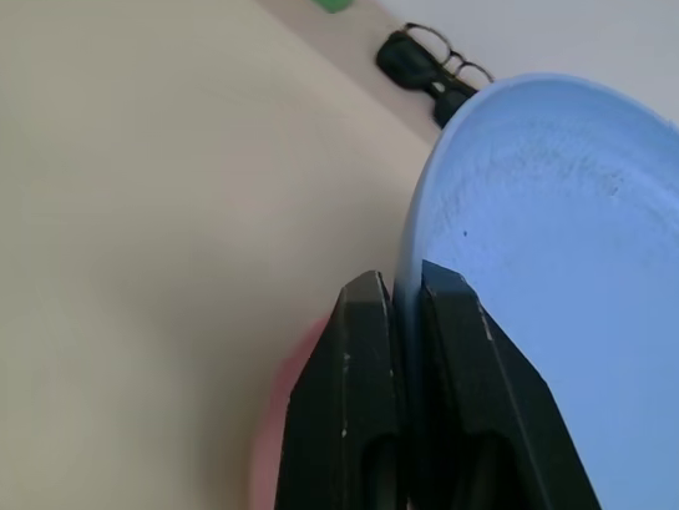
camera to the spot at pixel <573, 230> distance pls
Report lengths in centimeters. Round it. Around 16 cm.
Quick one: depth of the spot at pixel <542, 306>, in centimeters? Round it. 14 cm from the camera.
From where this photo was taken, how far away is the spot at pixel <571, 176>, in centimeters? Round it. Maybe 16 cm.
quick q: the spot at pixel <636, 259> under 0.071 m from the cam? No.
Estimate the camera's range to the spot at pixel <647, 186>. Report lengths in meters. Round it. Approximately 0.18 m.
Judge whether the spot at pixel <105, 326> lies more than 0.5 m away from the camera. No.
